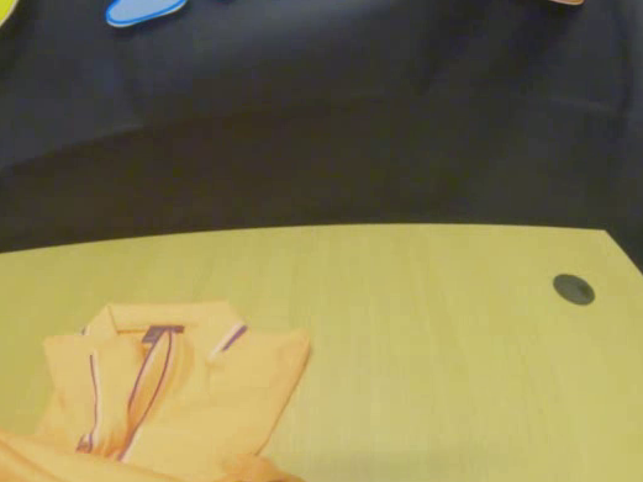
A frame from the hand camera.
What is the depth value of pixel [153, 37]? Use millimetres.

401

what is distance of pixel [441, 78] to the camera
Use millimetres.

428

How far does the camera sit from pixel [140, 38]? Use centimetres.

40

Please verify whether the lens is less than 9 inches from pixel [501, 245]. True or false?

False

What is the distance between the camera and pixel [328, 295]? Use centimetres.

41

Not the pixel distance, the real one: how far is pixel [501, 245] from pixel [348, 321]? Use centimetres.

25

